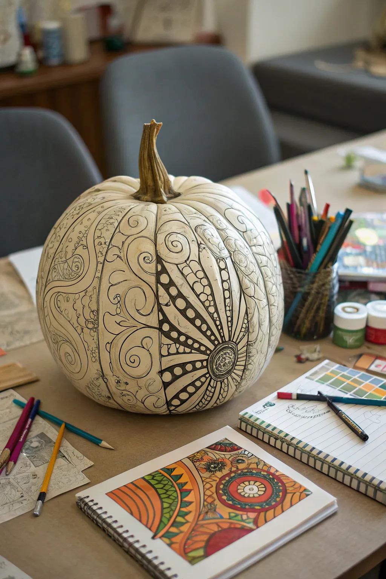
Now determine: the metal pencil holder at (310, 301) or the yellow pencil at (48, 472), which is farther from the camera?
I'd go with the metal pencil holder.
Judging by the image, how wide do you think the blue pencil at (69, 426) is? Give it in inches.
Roughly 0.3 in.
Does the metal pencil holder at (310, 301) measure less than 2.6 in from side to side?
No.
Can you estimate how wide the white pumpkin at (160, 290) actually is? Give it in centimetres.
Roughly 27.2 cm.
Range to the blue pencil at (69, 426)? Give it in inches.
It's roughly 43.8 in from the lens.
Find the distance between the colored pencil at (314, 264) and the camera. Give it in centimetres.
124.2 cm from the camera.
